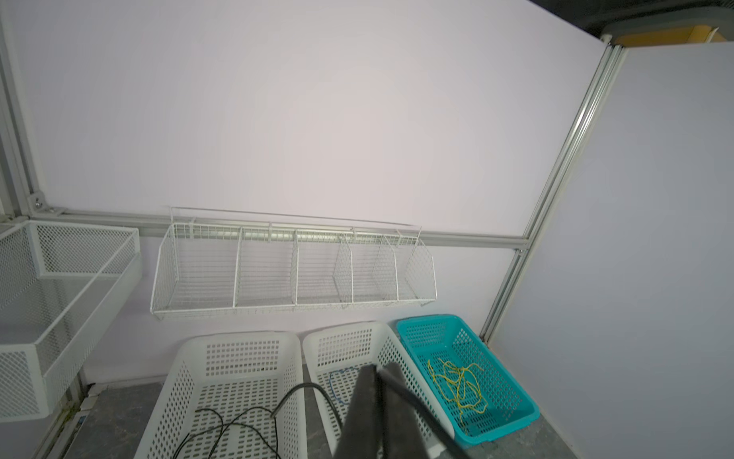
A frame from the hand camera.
camera range to the point at <521, 368> - 91.4 cm.
the point at <498, 86> depth from viewpoint - 63.4 cm.
range to the point at <549, 52> - 63.2 cm.
depth of the point at <252, 196> - 57.4 cm.
the point at <661, 365> distance from lens - 59.3 cm.
